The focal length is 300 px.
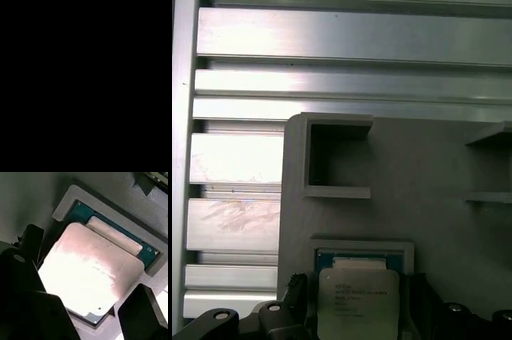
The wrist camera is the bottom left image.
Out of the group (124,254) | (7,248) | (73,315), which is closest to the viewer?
(7,248)

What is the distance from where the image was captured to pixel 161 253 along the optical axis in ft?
0.469

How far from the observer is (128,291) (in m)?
0.156

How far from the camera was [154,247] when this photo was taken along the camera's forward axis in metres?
0.141

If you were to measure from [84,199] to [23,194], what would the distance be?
3.1 cm

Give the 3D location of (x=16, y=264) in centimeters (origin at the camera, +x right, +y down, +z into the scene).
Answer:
(-2.4, 0.3, 10.7)

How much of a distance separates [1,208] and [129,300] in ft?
0.254

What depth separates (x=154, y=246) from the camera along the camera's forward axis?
141 millimetres

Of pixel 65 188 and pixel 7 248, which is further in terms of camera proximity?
pixel 65 188

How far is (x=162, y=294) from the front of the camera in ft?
0.578

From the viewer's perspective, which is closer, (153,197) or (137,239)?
(153,197)

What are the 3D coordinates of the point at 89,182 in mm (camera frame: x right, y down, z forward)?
(2, -34, 140)

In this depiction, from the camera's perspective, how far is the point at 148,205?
14.5cm

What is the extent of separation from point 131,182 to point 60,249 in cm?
4.5

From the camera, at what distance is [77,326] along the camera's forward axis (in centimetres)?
16.2

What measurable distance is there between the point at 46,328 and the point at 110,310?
0.277ft

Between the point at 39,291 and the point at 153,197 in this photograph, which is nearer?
the point at 39,291

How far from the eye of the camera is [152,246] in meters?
0.141

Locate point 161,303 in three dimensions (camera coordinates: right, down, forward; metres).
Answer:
(0.047, 0.029, 0.179)

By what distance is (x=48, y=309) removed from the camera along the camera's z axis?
8.8cm

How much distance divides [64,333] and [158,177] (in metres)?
0.064

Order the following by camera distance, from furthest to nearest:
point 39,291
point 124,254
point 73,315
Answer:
point 73,315 > point 124,254 > point 39,291

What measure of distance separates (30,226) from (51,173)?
0.025 metres
